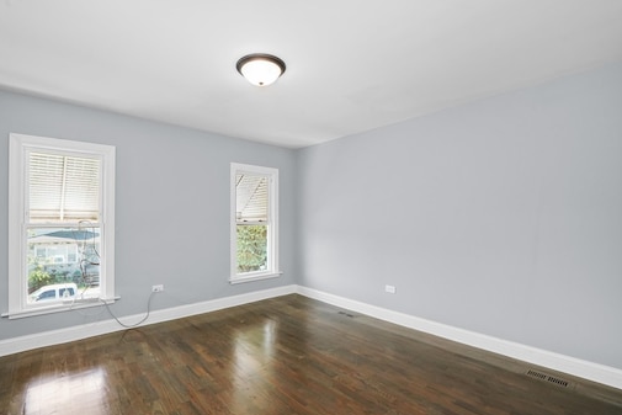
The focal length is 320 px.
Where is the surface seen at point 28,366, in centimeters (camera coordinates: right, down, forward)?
(-264, 149, 274)

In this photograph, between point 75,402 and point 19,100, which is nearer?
point 75,402

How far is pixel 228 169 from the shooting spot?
4.87m

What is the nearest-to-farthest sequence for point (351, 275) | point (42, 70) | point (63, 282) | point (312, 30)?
point (312, 30) → point (42, 70) → point (63, 282) → point (351, 275)

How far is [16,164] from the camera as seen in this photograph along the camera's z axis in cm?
302

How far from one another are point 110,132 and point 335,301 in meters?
3.94

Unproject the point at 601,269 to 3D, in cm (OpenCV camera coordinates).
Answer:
(245, 53, 288)

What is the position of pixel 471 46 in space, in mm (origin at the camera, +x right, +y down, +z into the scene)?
(1191, -1215, 2504)

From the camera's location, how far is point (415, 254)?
4144mm

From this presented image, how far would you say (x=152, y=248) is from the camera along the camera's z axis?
400 cm

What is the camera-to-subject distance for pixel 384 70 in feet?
9.40

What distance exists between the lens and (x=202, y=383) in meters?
2.58

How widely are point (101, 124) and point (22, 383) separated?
2731 mm

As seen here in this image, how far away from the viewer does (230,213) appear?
192 inches

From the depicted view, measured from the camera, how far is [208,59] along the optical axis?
101 inches

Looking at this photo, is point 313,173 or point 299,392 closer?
point 299,392

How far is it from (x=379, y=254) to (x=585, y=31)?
3.01 meters

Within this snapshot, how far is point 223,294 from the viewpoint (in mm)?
4728

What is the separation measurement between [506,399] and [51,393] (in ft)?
11.7

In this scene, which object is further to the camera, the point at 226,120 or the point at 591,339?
the point at 226,120

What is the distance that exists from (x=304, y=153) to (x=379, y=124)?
5.35ft

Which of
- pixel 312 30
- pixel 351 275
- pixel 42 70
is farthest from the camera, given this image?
pixel 351 275

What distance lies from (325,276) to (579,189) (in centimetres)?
337
